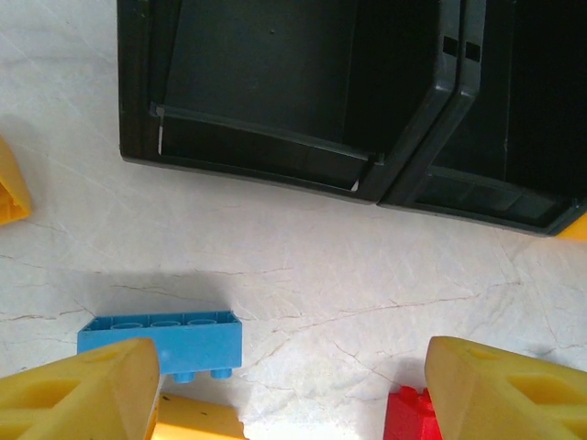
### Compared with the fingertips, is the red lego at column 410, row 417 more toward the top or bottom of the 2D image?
bottom

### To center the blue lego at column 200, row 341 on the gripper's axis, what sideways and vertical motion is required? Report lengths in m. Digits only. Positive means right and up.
-0.04, -0.04

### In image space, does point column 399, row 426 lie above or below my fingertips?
below

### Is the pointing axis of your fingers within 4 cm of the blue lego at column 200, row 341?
no

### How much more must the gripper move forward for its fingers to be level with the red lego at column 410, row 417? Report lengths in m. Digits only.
0.05

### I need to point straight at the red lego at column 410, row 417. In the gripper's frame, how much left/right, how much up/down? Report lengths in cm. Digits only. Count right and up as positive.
+6, -10

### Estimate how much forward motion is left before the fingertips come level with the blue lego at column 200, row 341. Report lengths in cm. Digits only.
4

